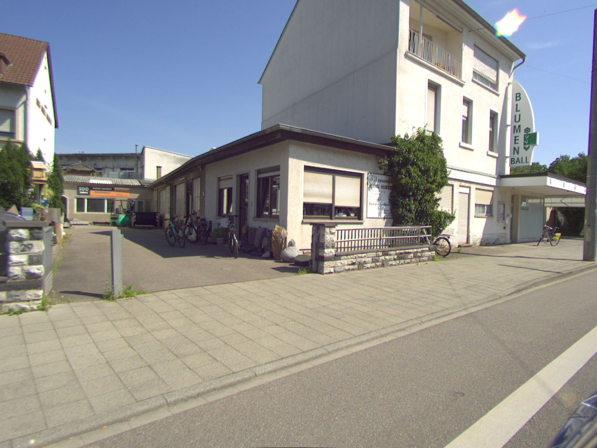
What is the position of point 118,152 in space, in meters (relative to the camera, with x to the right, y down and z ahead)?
(-19.33, -7.43, 39.53)

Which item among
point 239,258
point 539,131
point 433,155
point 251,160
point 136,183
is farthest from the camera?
point 136,183

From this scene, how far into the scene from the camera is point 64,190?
30.5 m

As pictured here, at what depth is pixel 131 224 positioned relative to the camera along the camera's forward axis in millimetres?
26591

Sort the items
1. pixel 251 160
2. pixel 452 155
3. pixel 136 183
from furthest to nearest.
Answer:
pixel 136 183 > pixel 452 155 > pixel 251 160

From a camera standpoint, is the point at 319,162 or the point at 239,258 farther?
the point at 319,162

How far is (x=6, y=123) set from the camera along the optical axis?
20.9 metres

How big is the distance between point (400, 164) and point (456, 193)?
544 cm

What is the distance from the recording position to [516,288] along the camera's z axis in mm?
8003

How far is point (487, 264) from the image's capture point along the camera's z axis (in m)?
11.1

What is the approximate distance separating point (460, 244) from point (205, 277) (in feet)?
42.8

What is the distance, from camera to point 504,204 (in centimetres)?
2003

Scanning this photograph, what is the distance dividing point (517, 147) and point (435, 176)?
7.41 m

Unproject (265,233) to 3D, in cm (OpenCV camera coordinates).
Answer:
(-87, 24, 979)

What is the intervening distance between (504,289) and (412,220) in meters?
5.95

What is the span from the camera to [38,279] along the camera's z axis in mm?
6718

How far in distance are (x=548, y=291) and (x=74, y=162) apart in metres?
42.1

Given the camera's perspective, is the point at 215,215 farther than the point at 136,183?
No

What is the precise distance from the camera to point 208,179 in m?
14.3

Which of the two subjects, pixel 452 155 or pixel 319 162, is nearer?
pixel 319 162

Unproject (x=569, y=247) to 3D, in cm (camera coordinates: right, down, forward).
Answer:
(1361, 114, 1875)

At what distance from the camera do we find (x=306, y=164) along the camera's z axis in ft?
35.1

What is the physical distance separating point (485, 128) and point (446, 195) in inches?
191
